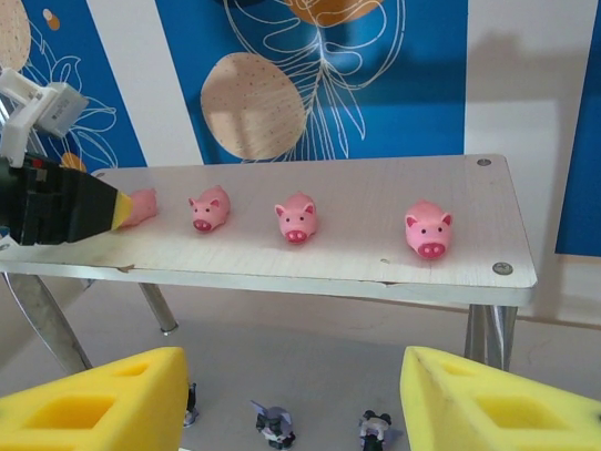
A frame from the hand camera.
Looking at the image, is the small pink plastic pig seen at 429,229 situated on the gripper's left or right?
right

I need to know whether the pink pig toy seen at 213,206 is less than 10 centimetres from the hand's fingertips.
no

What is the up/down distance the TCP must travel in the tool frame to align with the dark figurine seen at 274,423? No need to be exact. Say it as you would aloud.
thirty-five centimetres down

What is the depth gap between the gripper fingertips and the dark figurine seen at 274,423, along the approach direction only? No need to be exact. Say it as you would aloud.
twenty-five centimetres

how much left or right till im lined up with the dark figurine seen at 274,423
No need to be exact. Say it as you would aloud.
two centimetres left

